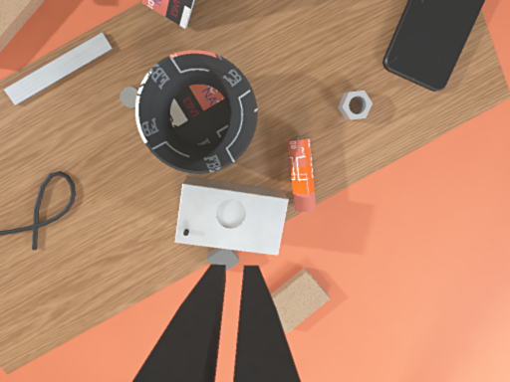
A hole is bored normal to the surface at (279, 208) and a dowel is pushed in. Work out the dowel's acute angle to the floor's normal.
0°
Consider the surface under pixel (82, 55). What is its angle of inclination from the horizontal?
0°
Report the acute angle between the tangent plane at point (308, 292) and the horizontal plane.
0°
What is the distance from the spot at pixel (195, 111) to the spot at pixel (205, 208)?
9.3 centimetres
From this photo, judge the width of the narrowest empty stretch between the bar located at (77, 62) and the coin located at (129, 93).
3.3 centimetres
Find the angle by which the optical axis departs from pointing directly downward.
13°
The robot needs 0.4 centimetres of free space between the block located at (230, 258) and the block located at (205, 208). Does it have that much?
yes
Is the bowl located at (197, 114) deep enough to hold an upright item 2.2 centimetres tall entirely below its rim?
yes
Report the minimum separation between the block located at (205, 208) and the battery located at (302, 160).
1.1 centimetres
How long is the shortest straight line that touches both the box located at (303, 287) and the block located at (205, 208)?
4.7 centimetres
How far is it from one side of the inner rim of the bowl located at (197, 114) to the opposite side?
9.6 centimetres
